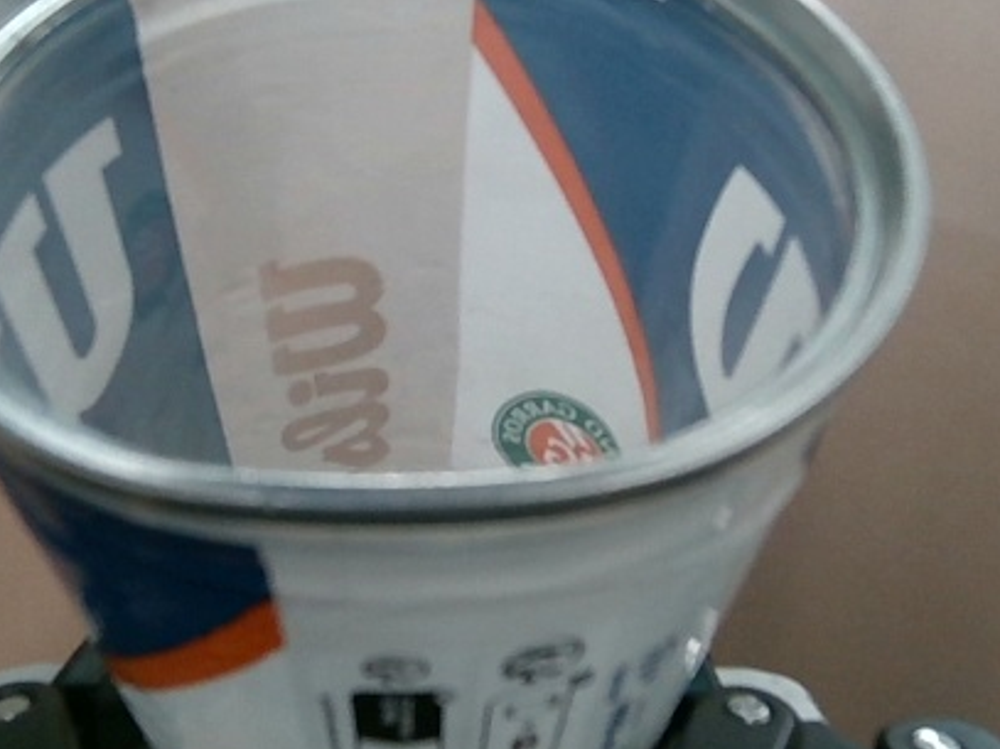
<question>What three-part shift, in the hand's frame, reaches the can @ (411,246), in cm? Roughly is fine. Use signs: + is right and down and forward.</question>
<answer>+0, -7, +0</answer>
